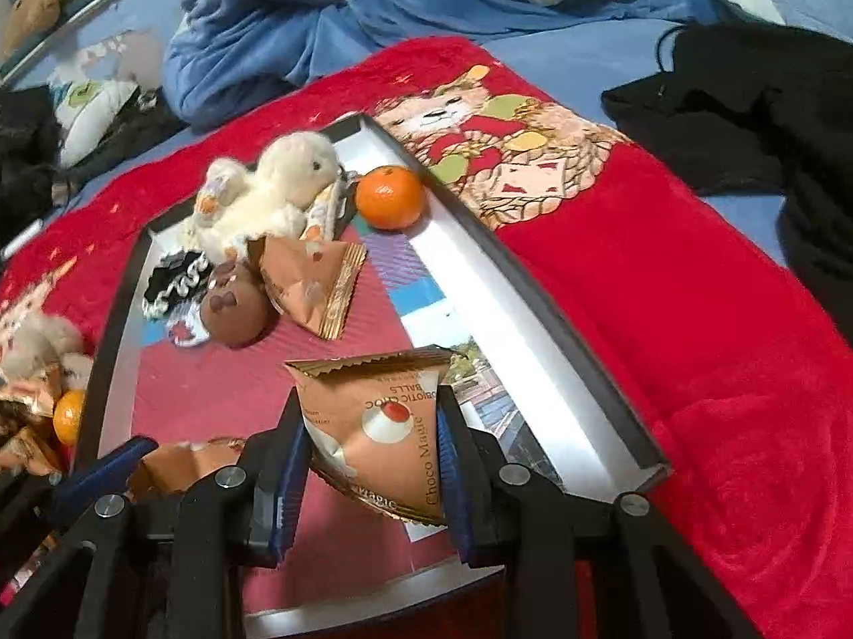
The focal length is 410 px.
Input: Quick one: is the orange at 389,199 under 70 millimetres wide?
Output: yes
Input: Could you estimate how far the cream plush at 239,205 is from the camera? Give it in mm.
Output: 225 millimetres
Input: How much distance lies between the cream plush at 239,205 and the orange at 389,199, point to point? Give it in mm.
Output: 85 millimetres
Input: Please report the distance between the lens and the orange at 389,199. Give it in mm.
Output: 217 millimetres
